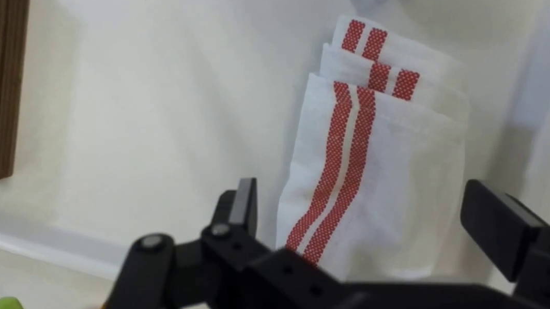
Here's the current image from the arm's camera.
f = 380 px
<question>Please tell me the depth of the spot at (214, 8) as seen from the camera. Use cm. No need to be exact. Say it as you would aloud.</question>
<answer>Twenty-five centimetres</answer>
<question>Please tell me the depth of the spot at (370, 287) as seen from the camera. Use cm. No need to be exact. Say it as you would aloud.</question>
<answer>Nine centimetres</answer>
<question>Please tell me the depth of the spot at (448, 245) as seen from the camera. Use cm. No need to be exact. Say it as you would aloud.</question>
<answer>Twenty-six centimetres</answer>
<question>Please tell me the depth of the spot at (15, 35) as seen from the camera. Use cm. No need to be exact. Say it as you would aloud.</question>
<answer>Twenty-seven centimetres</answer>
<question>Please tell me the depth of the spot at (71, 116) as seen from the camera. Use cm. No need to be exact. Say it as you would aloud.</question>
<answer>Twenty-eight centimetres</answer>
